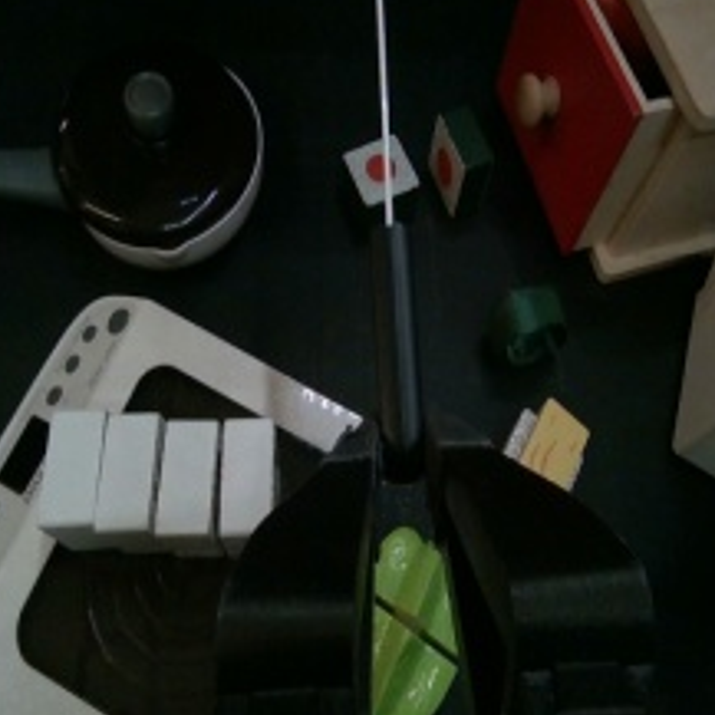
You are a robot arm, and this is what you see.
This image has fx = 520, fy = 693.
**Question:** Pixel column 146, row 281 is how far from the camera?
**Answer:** 27.4 cm

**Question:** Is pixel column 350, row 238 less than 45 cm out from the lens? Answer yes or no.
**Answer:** yes

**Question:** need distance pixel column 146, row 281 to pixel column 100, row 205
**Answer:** 3.8 cm

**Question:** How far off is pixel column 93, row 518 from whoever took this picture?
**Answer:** 19.3 cm

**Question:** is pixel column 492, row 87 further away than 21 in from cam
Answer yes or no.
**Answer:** no

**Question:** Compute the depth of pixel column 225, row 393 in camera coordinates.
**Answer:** 24.7 cm

